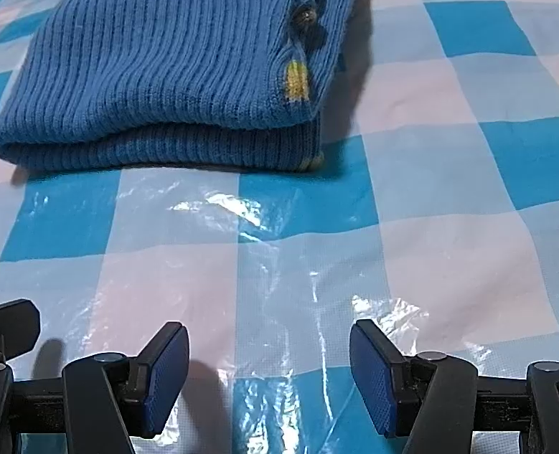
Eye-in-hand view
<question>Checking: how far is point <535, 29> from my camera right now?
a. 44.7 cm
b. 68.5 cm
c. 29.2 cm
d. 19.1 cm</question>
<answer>c</answer>
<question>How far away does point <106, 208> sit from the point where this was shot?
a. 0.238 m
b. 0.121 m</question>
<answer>a</answer>
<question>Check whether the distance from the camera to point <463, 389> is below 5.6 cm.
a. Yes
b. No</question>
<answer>b</answer>
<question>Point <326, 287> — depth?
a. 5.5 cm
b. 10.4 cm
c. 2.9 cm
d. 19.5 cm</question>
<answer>d</answer>
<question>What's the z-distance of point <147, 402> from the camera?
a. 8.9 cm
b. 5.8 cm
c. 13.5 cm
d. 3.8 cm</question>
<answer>a</answer>
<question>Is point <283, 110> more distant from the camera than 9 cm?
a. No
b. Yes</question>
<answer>b</answer>
